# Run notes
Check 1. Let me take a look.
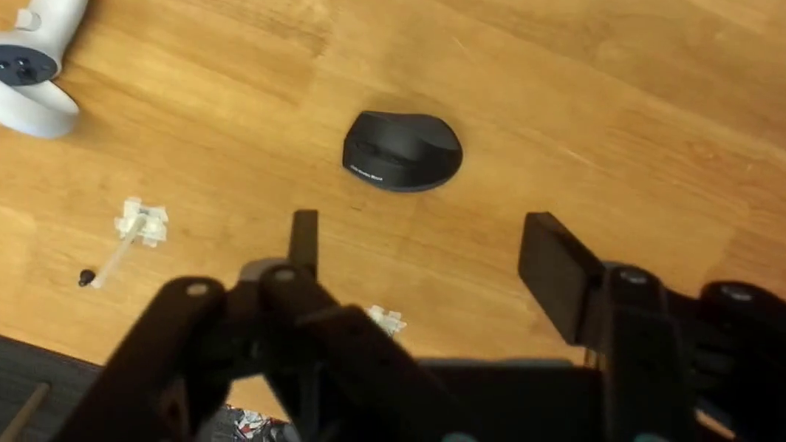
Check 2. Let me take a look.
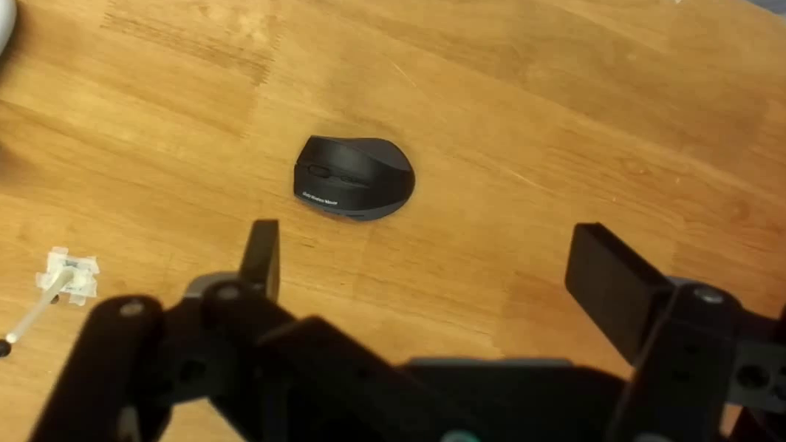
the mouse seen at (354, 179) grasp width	6.7 cm.
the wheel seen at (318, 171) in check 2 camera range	43.6 cm.
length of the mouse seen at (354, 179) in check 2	10.5 cm.
